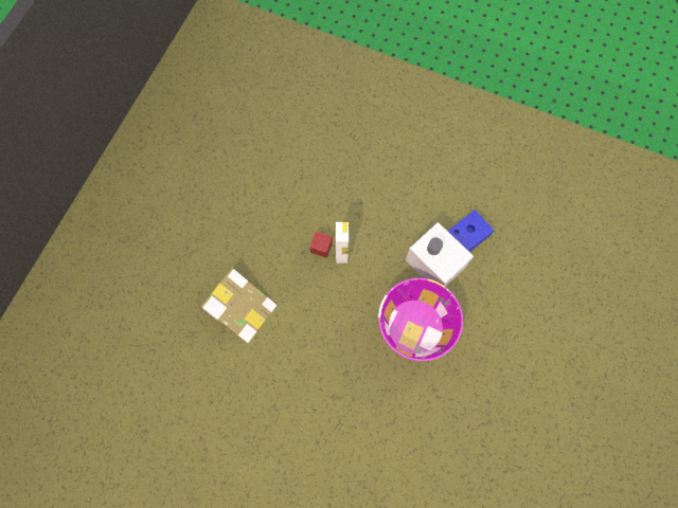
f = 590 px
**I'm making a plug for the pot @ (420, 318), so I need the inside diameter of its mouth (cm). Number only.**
11

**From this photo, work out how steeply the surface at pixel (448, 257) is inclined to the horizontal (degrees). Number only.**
0

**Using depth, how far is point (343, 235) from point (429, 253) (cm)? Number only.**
13

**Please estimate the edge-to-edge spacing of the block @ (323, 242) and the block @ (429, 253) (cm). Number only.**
12

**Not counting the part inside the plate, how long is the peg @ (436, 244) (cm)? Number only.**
2

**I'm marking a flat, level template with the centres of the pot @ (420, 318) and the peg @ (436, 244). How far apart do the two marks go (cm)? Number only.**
11

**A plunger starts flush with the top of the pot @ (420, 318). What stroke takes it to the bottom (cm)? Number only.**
6

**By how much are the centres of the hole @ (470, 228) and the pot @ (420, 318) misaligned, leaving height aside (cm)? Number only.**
17

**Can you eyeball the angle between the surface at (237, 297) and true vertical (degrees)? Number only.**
57

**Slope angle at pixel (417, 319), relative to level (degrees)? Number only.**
0

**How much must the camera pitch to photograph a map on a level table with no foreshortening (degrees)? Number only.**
18

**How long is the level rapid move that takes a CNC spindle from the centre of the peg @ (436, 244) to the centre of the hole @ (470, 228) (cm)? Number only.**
8

